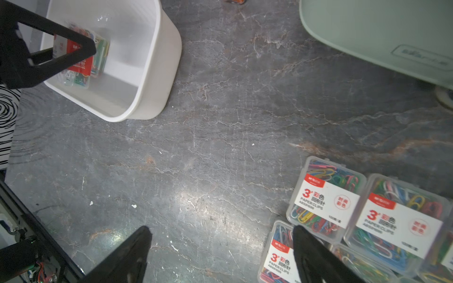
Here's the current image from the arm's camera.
> How much should the hand move in the plane at right angles to the fingers to point right at the white plastic storage box located at [128, 93]?
Left 16.8 cm / up 3.3 cm.
> What forward advance puts the fingertips level with the white plastic storage box located at [128, 93]?
About 22.1 cm.
